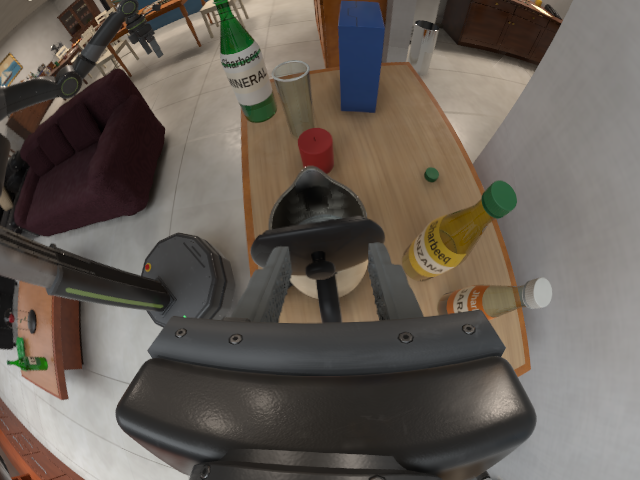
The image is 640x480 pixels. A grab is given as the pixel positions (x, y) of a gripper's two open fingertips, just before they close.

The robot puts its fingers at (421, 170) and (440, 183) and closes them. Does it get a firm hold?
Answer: Yes

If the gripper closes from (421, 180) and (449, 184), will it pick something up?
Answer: No

